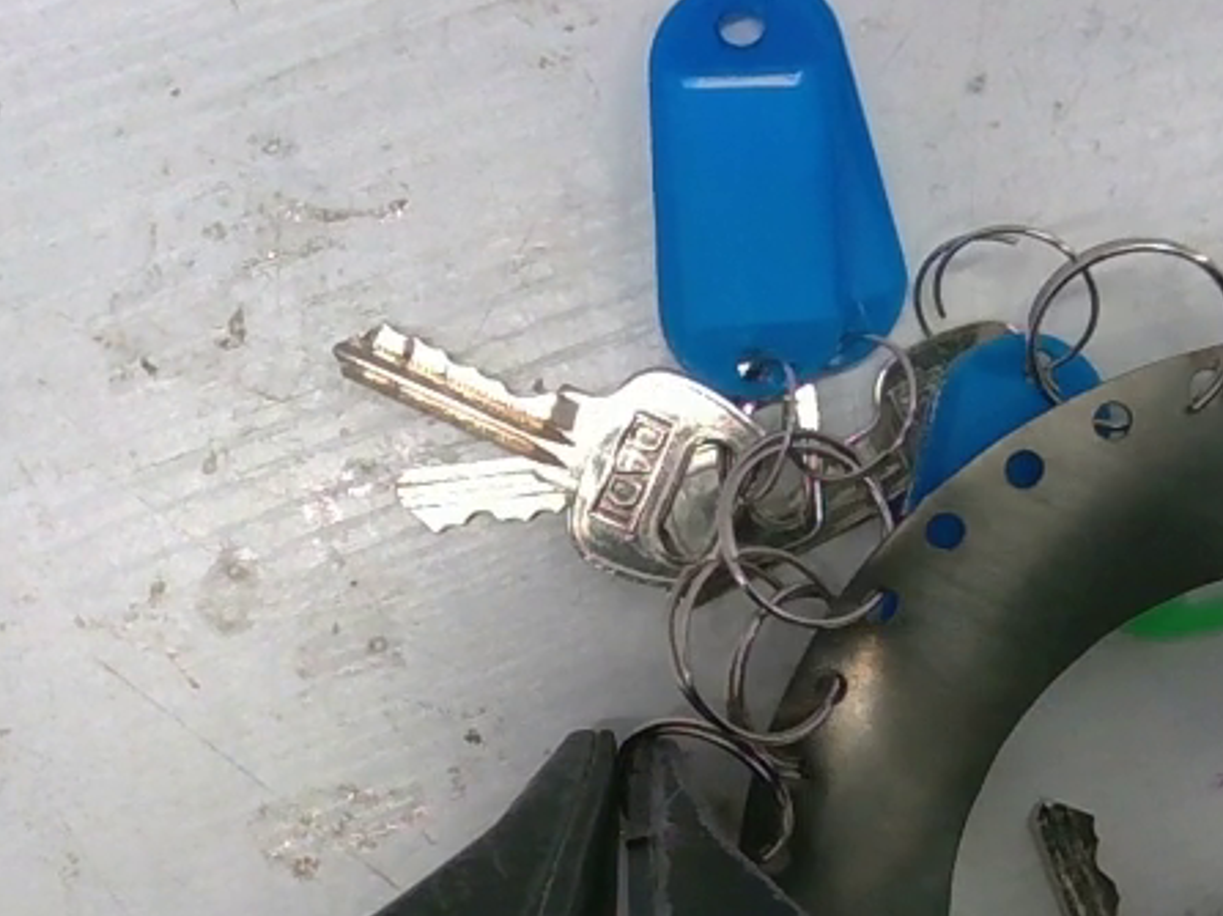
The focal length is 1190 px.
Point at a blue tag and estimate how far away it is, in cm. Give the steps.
Location: (782, 272)
Opposite edges: (657, 203), (872, 149)
Span in the image = sqrt((872 - 657)**2 + (203 - 149)**2) = 222 px
True span ~ 2.7 cm
Depth = focal length * true span / span in the image = 1190 * 2.7 / 222 = 14.5 cm
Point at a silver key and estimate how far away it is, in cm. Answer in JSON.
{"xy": [1098, 911], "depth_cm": 15.2}
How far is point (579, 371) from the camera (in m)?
0.147
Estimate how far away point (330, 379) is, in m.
0.147
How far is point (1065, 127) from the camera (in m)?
0.144
